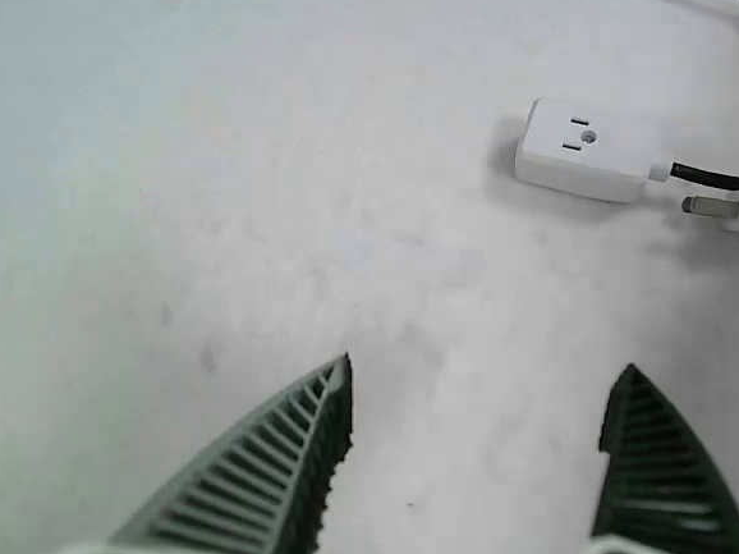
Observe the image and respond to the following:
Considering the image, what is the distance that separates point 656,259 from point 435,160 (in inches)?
3.80

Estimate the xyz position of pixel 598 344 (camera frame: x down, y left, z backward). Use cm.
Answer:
(2.4, -8.2, -20.5)

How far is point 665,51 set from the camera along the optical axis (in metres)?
0.252

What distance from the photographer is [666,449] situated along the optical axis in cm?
9.4

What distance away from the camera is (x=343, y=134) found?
0.859 feet

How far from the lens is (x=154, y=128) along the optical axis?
0.924 ft

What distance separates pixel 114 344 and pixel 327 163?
116mm

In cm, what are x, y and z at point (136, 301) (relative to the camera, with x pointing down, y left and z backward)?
(1.0, 9.7, -24.3)

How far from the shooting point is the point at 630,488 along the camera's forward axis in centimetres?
8.8

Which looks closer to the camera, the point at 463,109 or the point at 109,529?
the point at 109,529

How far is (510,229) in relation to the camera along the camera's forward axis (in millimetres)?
229

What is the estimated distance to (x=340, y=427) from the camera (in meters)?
0.113

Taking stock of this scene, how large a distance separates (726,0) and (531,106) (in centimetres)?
10.6

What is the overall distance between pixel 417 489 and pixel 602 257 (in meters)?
0.109

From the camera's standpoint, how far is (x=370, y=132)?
260 millimetres

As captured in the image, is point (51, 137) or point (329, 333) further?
point (51, 137)

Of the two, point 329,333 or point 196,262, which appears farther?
point 196,262

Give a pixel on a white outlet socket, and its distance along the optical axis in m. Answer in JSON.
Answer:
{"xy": [577, 154], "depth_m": 0.214}

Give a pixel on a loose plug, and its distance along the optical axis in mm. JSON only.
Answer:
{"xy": [724, 210], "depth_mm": 203}
